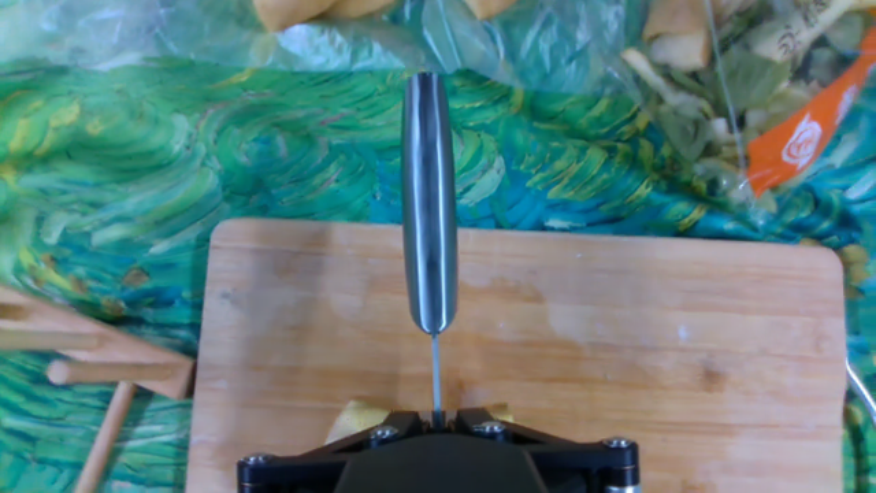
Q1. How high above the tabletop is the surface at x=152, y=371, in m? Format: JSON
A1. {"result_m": 0.018}

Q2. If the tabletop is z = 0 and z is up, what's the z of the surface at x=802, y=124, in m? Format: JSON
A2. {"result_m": 0.048}

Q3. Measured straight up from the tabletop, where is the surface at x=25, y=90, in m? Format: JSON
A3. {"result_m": 0.000}

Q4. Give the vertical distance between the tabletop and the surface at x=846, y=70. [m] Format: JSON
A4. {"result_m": 0.049}

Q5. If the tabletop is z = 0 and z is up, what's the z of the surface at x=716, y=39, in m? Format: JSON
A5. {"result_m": 0.031}

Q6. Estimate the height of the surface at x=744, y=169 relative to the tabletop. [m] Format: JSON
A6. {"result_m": 0.035}

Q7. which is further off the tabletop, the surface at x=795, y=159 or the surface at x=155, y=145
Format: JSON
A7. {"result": "surface at x=795, y=159"}

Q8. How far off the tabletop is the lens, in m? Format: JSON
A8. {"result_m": 0.331}

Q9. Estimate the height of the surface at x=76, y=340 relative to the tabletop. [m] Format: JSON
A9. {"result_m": 0.017}

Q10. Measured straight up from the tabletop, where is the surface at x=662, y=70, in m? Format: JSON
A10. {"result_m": 0.017}

